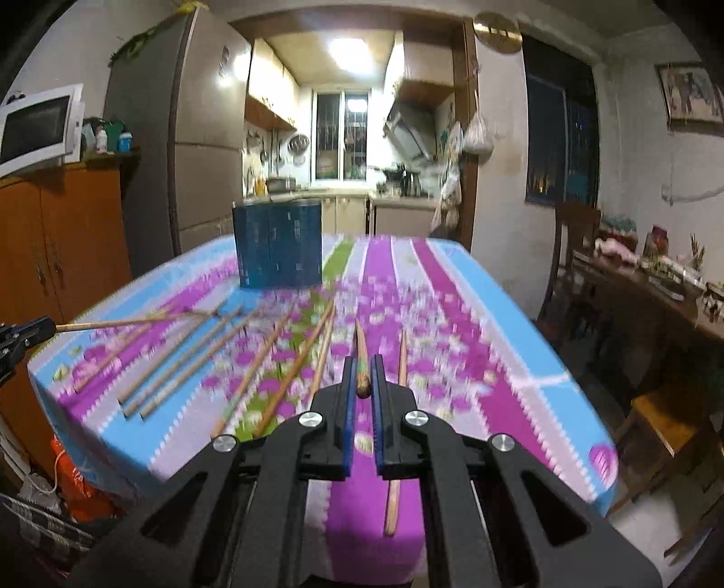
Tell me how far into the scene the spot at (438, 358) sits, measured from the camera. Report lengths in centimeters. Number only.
28.6

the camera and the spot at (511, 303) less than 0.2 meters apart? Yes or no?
No.

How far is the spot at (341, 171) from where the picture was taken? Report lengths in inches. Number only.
135.9

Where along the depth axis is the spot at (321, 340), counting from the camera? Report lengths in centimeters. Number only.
31.2

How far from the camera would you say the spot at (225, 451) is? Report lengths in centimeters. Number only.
6.2

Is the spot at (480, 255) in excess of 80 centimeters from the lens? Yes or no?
Yes.

